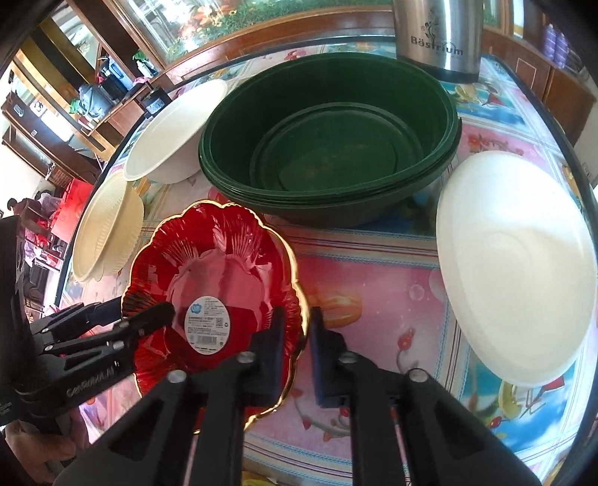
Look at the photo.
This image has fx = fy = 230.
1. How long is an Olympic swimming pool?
An Olympic swimming pool is 50 meters long.
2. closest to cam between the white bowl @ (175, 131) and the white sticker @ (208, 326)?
the white sticker
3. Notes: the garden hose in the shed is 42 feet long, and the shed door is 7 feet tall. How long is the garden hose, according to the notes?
42 feet
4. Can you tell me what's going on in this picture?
A black gripper is held over a table with a colorful patterned cover, where a red gold-rimmed dish, green tubs, pale bowls and a metal container are set out.
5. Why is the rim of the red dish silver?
The rim of the red dish is actually gold, not silver.
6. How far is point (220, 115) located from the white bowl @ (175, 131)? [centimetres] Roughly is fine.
15 cm
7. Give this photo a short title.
Gripper Over Colorful Bowls
